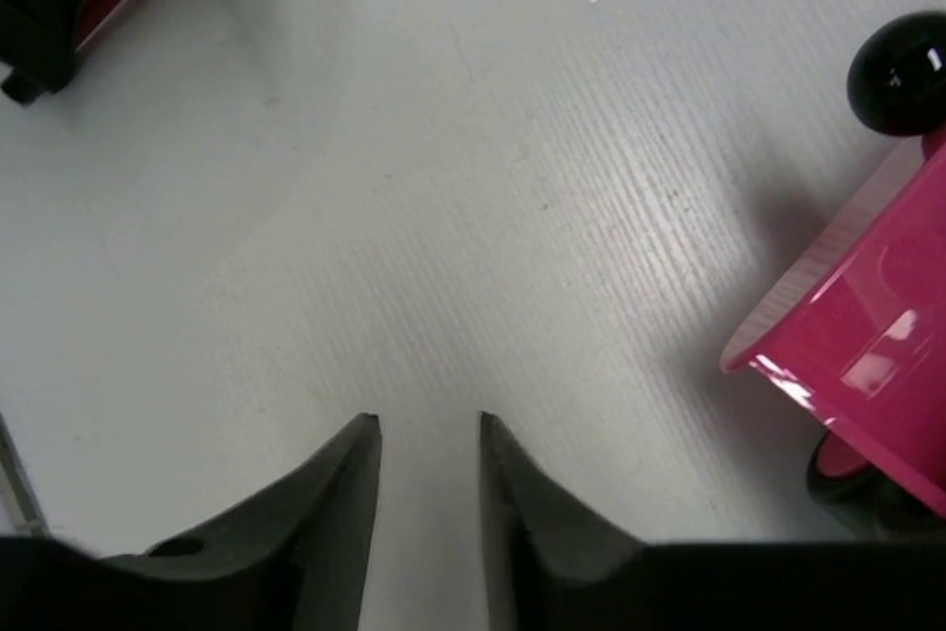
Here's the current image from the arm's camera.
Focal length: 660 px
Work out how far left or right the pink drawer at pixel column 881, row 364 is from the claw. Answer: 4.8 inches to the right.
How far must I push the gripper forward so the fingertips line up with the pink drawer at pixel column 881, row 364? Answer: 1.2 inches.
